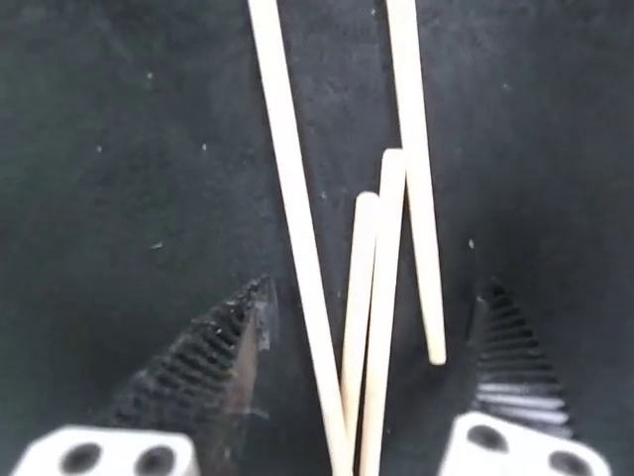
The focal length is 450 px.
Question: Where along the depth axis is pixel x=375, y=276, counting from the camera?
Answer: approx. 121 mm

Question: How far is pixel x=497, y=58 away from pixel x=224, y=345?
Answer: approx. 92 mm

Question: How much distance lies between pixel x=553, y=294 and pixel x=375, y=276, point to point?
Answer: approx. 50 mm

